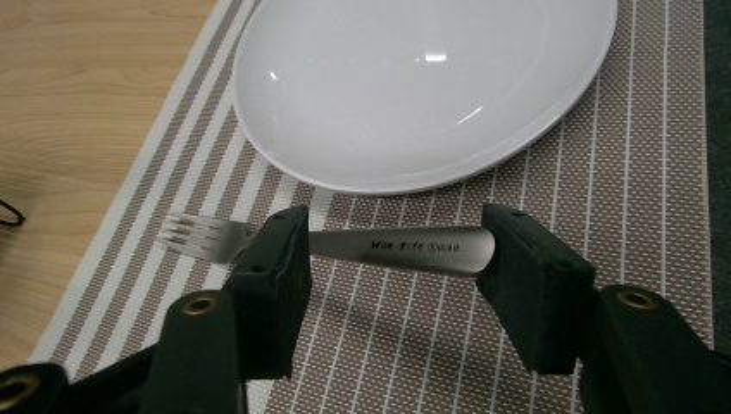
**Question:** does the fork at pixel column 335, row 242 sit further than 10 inches away from the lens
**Answer:** Nope.

**Question:** Is point column 399, row 42 located more distant from the camera compared to point column 556, row 183?
**Answer:** Yep.

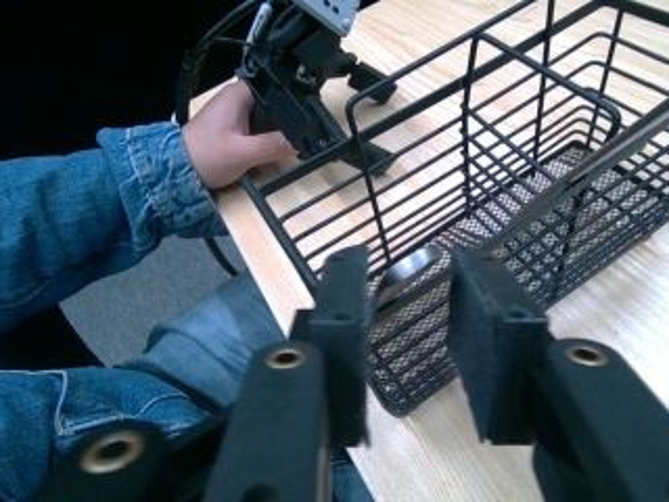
**Question:** does point column 86, row 80 sit further than 30 inches away from the lens
**Answer:** Yep.

**Question:** Is point column 105, row 323 located more distant from the camera compared to point column 325, row 162?
**Answer:** Yep.

